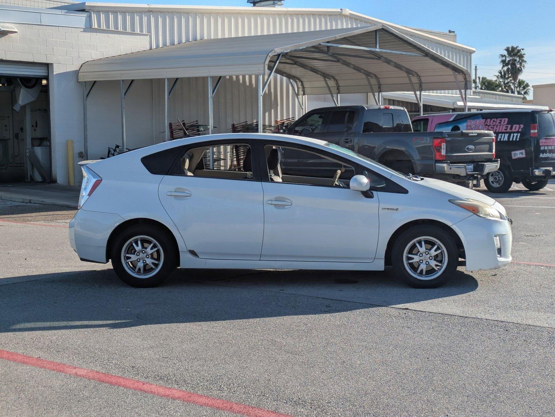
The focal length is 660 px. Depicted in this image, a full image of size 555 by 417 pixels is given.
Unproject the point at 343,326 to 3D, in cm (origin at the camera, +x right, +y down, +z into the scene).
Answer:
(56, 100, 563)

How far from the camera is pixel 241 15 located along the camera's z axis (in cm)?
2461

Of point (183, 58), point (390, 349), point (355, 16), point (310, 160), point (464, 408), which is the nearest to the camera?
point (464, 408)

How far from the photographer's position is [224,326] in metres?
5.64

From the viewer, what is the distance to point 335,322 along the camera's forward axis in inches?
226

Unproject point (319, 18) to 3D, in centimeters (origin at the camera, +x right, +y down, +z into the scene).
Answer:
(167, -765, 2661)

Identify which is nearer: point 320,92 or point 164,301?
point 164,301

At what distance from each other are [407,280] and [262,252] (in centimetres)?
153

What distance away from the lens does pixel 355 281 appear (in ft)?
24.0

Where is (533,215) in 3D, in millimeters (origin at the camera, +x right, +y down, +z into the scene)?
(4978, 145, 12828)

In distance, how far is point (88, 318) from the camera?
5.87 meters

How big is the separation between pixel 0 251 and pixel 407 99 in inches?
966

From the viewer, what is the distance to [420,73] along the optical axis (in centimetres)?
2267

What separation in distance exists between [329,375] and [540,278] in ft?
12.8

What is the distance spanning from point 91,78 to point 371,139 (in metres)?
8.85

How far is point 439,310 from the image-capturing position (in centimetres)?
607

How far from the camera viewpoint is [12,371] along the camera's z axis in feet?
14.9

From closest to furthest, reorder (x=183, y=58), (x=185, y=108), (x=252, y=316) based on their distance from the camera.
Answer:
(x=252, y=316) → (x=183, y=58) → (x=185, y=108)

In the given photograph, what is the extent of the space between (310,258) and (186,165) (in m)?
1.68

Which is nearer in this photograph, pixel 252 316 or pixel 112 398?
pixel 112 398

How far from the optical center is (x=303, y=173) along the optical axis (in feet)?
40.1

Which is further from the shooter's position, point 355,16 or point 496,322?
point 355,16

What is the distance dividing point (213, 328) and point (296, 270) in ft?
8.36
